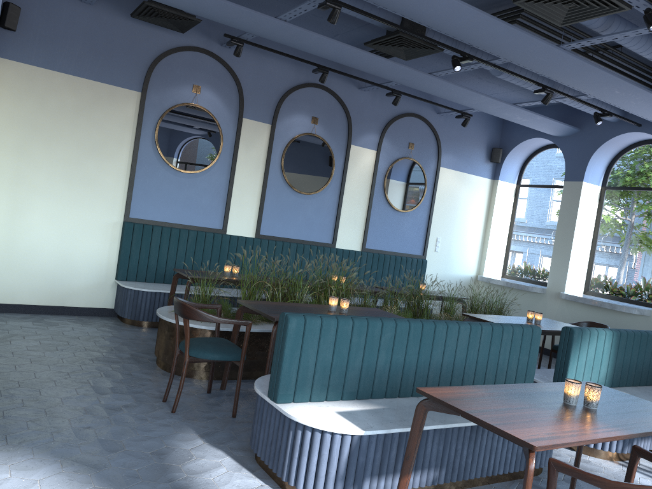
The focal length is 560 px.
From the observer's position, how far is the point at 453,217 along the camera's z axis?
9479 millimetres

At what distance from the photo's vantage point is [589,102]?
24.8 ft

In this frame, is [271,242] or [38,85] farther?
[271,242]

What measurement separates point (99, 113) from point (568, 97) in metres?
5.59

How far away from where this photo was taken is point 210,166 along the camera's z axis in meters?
7.15

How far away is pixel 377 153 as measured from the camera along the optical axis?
8495 millimetres

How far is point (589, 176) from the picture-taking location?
27.9 feet

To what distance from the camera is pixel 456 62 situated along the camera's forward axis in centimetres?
589

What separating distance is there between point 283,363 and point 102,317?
4.26 m

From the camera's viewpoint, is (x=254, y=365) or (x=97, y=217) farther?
(x=97, y=217)

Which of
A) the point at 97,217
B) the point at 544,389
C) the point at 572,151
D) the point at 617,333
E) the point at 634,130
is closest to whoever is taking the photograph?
the point at 544,389

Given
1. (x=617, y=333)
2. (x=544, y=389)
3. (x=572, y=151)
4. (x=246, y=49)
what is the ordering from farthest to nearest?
(x=572, y=151) → (x=246, y=49) → (x=617, y=333) → (x=544, y=389)

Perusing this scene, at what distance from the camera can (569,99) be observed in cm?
709

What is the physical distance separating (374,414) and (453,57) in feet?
13.6

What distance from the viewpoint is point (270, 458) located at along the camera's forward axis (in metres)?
3.16

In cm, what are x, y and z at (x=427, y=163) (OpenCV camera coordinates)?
(163, -129, 906)

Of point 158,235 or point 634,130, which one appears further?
point 634,130

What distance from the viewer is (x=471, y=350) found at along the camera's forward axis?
3.89m

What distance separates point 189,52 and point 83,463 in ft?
17.1

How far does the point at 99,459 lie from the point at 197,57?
17.0 feet

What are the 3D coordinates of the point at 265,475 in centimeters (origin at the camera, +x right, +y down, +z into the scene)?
(-34, 132, 323)

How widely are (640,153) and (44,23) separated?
800cm

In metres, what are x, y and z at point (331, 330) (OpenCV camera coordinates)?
(0.03, 0.49, 3.25)
